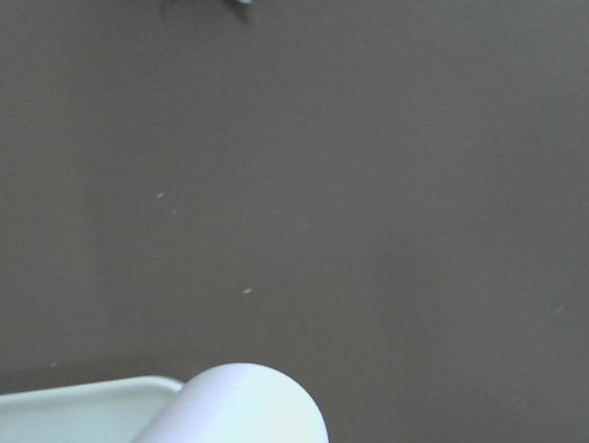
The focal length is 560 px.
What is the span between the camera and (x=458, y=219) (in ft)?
0.790

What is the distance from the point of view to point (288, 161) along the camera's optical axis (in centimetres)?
25.4

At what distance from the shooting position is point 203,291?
0.858 ft

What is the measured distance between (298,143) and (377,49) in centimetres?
5.3

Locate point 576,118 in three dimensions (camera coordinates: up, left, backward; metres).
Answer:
(0.042, -0.116, -0.232)

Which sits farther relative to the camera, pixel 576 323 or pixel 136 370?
pixel 136 370

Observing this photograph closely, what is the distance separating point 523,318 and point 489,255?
3.0 centimetres

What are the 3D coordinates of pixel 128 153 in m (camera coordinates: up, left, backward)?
(0.033, 0.079, -0.268)

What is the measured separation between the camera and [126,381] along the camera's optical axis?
0.860ft

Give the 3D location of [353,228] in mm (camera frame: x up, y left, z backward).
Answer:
(-3, -26, -249)

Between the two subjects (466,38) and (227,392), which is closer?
(227,392)

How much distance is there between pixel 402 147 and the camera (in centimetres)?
24.5

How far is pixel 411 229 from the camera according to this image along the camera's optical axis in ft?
0.802

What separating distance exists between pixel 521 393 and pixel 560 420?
0.062ft

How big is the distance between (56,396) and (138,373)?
1.77 inches

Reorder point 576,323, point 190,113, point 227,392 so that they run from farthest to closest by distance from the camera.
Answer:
point 190,113 → point 576,323 → point 227,392

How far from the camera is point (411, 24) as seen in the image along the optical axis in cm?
24.4

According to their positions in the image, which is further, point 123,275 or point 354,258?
point 123,275

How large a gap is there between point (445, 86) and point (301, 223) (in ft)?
0.280

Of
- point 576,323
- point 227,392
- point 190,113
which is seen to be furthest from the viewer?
point 190,113

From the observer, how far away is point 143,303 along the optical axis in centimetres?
26.7

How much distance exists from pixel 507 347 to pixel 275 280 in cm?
10.5

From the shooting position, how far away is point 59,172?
27.5 cm
